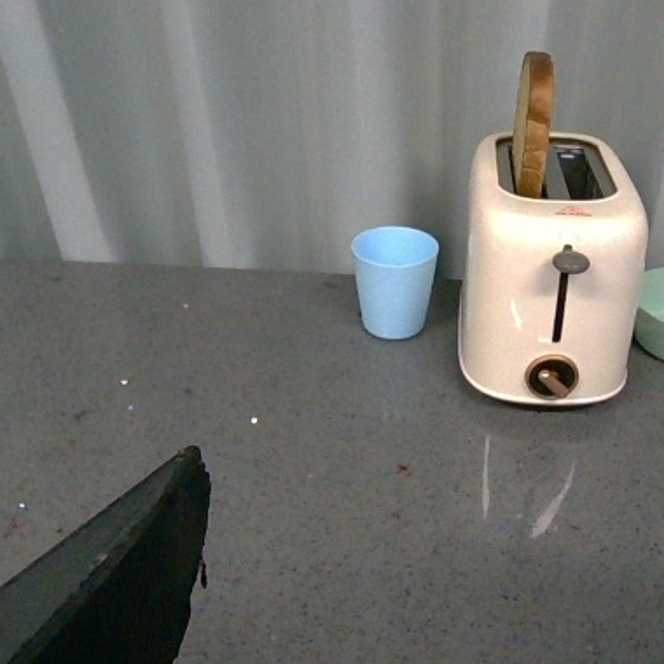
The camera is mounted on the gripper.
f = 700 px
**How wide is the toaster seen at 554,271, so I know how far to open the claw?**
About 13.0 centimeters

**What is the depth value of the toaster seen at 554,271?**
About 48.6 centimeters

